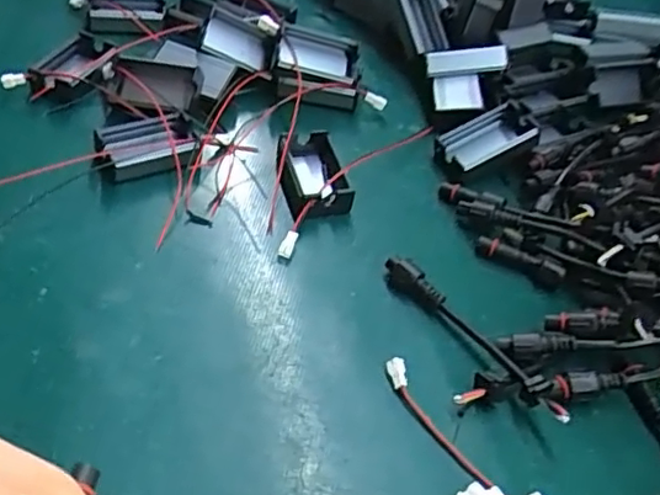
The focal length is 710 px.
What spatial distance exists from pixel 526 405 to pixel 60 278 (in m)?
0.215

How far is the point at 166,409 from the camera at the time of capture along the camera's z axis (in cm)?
28.5

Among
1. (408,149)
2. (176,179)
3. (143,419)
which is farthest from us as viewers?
(408,149)

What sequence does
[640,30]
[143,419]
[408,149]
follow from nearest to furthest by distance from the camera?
1. [143,419]
2. [408,149]
3. [640,30]

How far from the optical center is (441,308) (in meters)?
0.339

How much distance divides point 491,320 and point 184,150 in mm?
183

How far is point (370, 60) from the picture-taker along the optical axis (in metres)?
0.482

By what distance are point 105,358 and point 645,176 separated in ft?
0.979

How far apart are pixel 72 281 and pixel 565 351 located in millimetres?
226

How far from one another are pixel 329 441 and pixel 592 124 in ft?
0.906

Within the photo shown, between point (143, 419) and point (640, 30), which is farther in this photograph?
point (640, 30)

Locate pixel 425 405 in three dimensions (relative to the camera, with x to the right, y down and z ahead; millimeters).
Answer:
(40, 68, 306)

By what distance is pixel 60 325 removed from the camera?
30.1 centimetres

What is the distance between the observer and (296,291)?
1.121ft

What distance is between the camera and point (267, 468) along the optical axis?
0.275 meters

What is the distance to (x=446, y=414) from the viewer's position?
304 mm

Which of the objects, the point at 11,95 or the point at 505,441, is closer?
the point at 505,441

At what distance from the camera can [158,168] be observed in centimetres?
37.6

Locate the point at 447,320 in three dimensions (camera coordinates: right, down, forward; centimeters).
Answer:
(5.5, 3.4, 33.7)

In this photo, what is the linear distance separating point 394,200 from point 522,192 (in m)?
0.081

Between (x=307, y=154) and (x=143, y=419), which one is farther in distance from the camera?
(x=307, y=154)

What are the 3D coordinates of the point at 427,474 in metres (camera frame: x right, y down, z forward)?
(0.038, 0.089, 0.281)

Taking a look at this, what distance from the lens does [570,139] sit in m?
0.435
